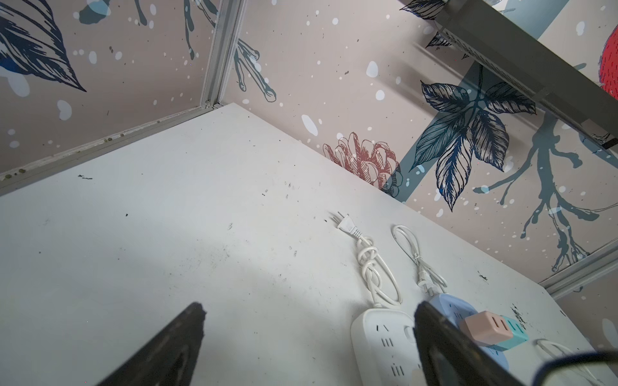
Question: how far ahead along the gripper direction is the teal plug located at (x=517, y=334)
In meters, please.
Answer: 0.120

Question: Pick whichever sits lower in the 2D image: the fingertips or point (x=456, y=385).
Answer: point (x=456, y=385)

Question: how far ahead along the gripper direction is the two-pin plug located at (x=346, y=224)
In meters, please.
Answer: 0.267

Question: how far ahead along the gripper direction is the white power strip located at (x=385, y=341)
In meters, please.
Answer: 0.086

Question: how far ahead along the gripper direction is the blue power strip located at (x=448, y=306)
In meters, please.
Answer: 0.169

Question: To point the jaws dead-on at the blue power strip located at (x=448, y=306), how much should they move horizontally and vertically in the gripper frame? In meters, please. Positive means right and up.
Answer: 0.231, -0.229

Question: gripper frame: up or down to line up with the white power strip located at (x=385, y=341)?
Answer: down

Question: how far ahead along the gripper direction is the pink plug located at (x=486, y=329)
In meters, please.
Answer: 0.116

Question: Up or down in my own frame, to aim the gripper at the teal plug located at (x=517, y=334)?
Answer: down

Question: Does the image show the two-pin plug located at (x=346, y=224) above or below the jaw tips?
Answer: above

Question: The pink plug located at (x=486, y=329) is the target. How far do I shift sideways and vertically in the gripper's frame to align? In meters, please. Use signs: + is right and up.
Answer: 0.242, -0.200

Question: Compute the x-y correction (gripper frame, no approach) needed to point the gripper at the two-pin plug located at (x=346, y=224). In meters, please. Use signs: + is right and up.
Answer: 0.075, -0.146

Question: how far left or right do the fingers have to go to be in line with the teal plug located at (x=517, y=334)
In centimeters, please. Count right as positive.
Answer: 29.5

